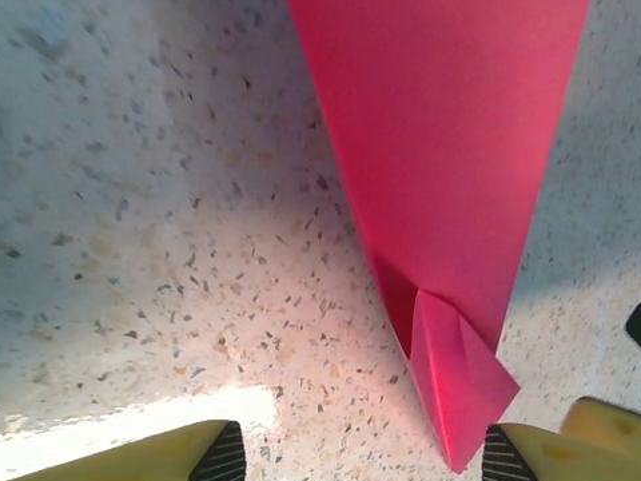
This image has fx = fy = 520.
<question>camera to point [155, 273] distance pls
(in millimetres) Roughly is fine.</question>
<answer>125 mm.</answer>
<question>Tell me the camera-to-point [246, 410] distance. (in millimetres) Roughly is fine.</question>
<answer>144 mm.</answer>
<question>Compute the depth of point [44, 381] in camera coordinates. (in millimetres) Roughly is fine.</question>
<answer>114 mm.</answer>
